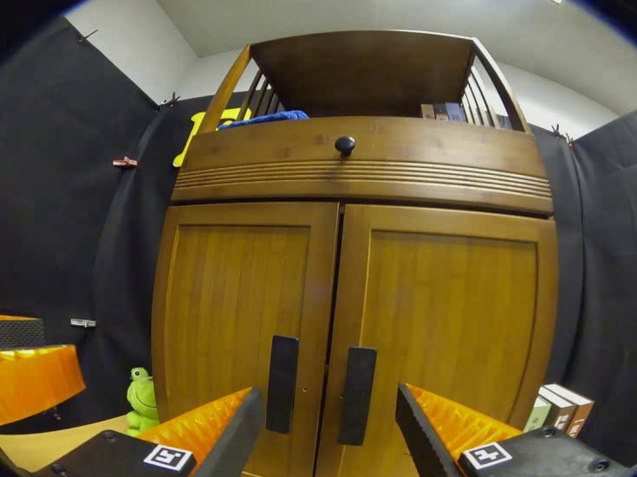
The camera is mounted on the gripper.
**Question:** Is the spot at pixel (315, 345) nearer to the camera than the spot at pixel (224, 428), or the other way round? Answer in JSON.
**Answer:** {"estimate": "spot at pixel (224, 428)"}

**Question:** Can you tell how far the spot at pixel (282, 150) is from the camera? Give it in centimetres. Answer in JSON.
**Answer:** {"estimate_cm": 38.4}

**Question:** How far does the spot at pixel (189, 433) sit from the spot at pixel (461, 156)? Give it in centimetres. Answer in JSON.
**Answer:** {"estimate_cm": 40.6}

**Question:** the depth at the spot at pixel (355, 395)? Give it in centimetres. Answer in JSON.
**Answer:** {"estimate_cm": 24.8}

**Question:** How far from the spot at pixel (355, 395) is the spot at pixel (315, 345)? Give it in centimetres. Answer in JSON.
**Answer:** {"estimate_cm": 8.3}

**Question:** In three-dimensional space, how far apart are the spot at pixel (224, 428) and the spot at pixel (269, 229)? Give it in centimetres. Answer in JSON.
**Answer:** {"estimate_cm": 28.6}

